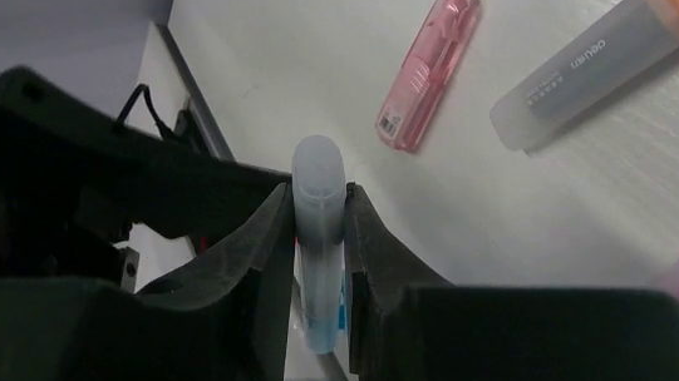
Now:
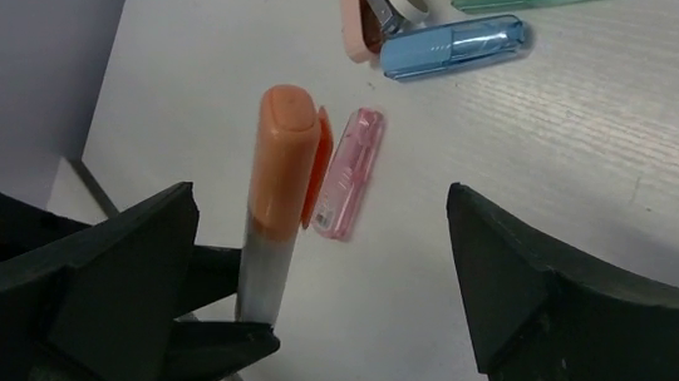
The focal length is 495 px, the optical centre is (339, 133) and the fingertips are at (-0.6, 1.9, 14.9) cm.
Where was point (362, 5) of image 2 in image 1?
out of view
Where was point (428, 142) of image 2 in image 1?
[535, 42]
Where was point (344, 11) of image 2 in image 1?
out of view
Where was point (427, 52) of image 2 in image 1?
out of view
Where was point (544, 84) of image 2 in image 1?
out of view
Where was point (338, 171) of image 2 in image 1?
[412, 68]
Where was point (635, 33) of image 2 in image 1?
out of view
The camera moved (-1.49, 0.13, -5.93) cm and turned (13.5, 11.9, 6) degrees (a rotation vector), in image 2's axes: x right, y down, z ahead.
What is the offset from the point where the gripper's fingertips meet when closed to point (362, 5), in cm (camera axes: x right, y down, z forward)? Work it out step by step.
Same point in image 1: out of view, so can't triangulate
Estimated depth ≈ 29.8 cm
Right of the camera = (x - centre x) × depth / focal length = (362 - 339) × 29.8 / 495 = 1.4 cm
Down from the camera = (y - centre y) × depth / focal length = (5 - 133) × 29.8 / 495 = -7.7 cm
Offset = (right, down, depth) - fingertips = (1.4, -7.7, 29.8) - (-0.6, 1.9, 14.9) = (2.0, -9.6, 14.9) cm
If I closed now, would that point be between the fingertips? no
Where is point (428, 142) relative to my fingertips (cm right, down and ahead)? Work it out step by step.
Same point in image 1: (535, 42)
Lens distortion: small, but there's too little parallax to triangulate reliably
Estimated depth ≈ 27.8 cm
Right of the camera = (x - centre x) × depth / focal length = (428 - 339) × 27.8 / 495 = 5.0 cm
Down from the camera = (y - centre y) × depth / focal length = (142 - 133) × 27.8 / 495 = 0.5 cm
Offset = (right, down, depth) - fingertips = (5.0, 0.5, 27.8) - (-0.6, 1.9, 14.9) = (5.6, -1.4, 12.9) cm
If I closed now, would that point be between the fingertips? no
